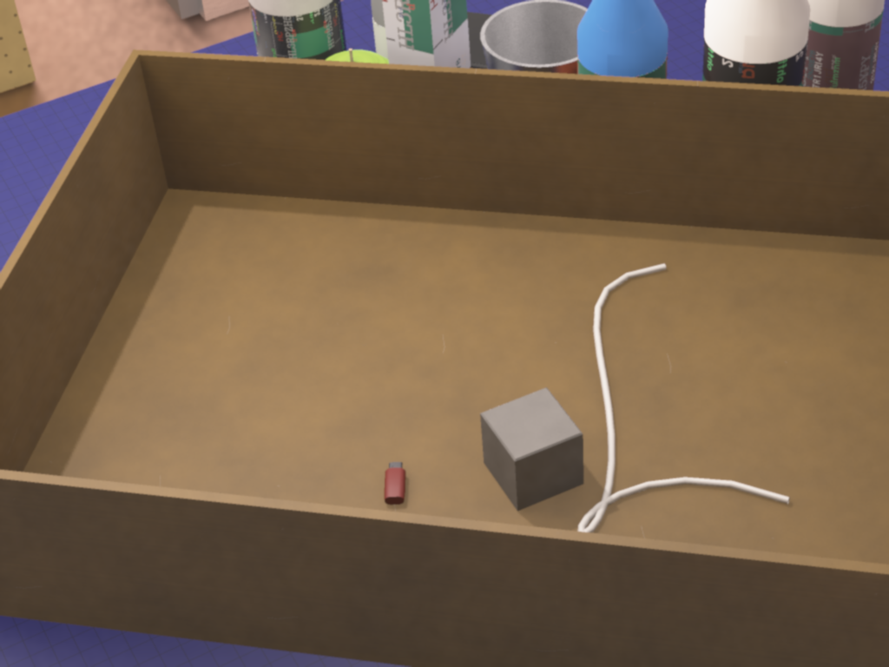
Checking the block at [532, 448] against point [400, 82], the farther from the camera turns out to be point [400, 82].
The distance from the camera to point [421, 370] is 109.0 centimeters.
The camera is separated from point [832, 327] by 109.4 centimeters.
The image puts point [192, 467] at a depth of 104.0 centimeters.
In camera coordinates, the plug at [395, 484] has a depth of 100.8 centimeters.
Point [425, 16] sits 114.0 centimeters from the camera.
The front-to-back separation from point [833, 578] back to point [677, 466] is 20.8 centimeters.
